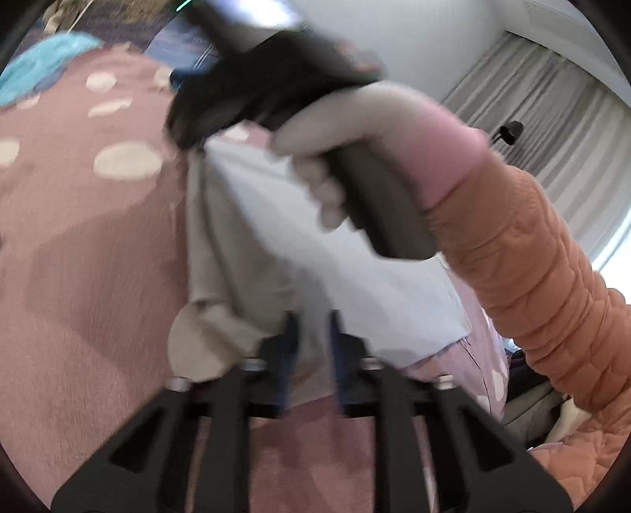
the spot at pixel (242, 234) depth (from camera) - 183 mm.
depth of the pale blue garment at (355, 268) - 249 mm.
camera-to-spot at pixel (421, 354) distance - 221 mm.
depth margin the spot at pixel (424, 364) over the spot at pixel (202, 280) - 82 mm.
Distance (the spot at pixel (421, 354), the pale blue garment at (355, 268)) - 116 mm.
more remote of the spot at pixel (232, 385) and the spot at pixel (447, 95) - The spot at pixel (447, 95).
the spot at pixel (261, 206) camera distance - 224 mm.
